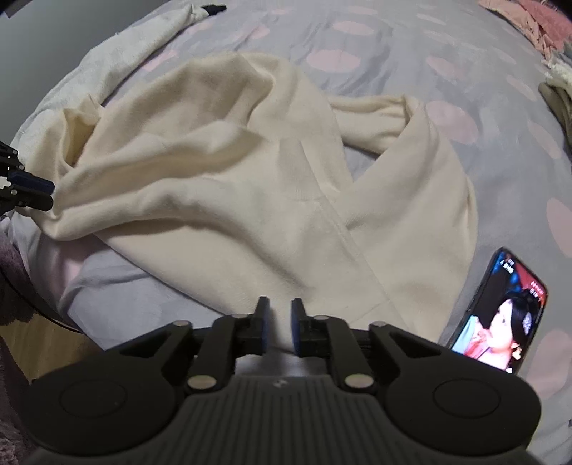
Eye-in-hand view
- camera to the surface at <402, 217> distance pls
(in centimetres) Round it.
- 18 cm
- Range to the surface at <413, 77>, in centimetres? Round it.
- 27 cm
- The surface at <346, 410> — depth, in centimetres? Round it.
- 5 cm
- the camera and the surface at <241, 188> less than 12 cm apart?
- nope
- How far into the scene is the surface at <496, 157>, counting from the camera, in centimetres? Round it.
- 20 cm
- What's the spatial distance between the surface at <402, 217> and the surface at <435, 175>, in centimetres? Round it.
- 5 cm
